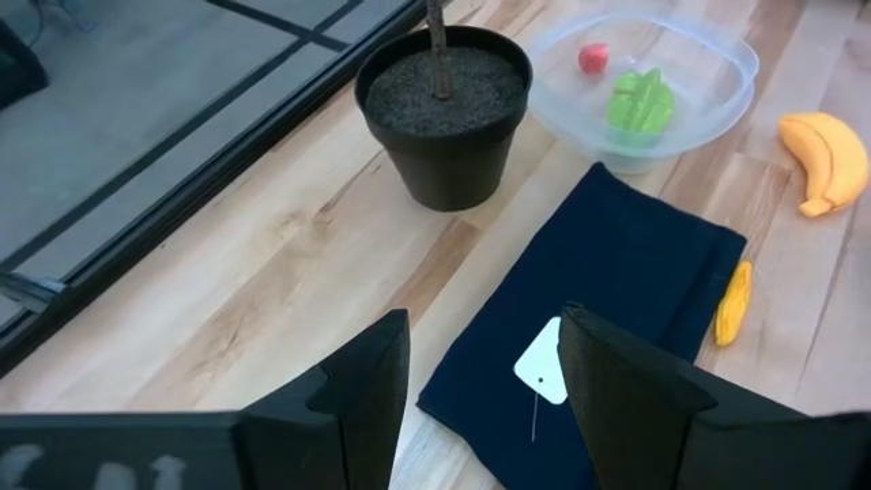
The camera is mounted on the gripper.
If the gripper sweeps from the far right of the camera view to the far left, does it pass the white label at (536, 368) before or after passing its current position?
Before.
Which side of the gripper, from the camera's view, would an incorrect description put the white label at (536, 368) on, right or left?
Left.
